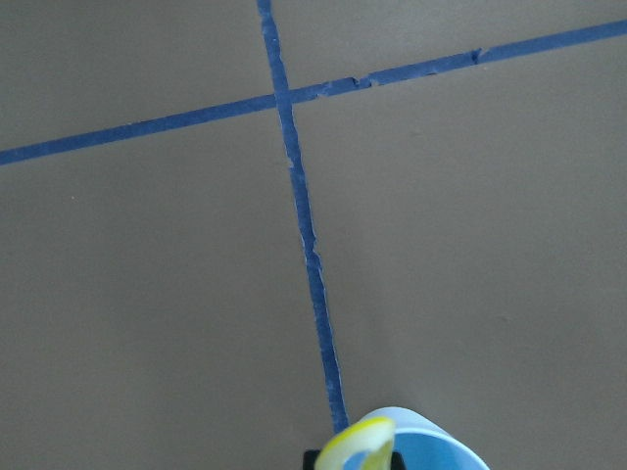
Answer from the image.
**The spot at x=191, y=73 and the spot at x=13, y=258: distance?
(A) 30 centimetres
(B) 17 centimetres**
B

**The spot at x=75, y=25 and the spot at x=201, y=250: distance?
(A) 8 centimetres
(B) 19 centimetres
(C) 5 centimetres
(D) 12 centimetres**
B

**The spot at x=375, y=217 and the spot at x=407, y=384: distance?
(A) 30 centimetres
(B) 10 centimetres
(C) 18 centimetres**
B

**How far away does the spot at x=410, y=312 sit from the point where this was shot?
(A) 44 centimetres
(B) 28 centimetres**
B

